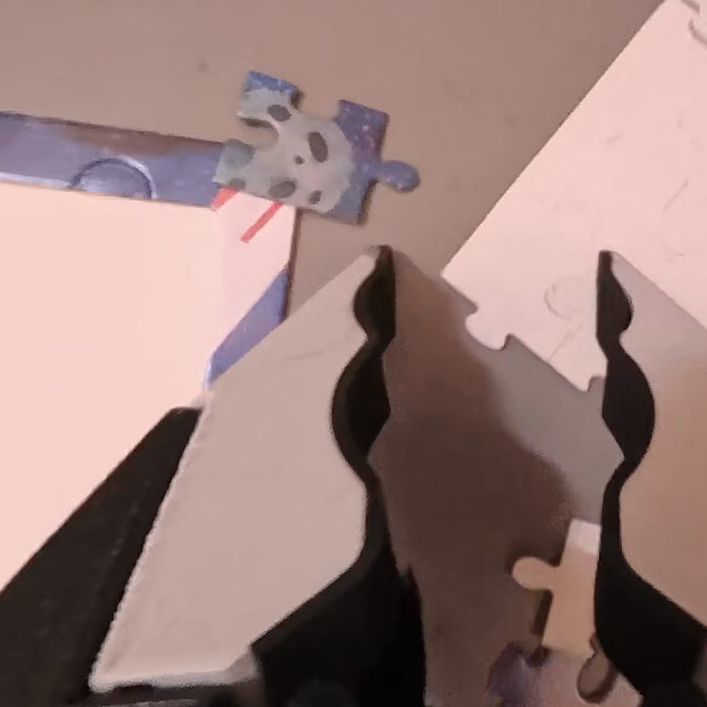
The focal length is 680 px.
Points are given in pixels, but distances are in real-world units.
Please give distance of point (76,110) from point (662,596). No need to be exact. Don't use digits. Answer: Fifteen centimetres
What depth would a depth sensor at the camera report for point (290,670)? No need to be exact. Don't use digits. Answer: Seven centimetres
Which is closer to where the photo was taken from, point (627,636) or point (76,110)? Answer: Point (627,636)
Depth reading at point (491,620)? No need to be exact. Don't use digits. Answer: Fifteen centimetres
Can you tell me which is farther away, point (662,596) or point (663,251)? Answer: Point (663,251)
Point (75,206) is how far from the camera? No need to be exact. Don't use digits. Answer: Sixteen centimetres
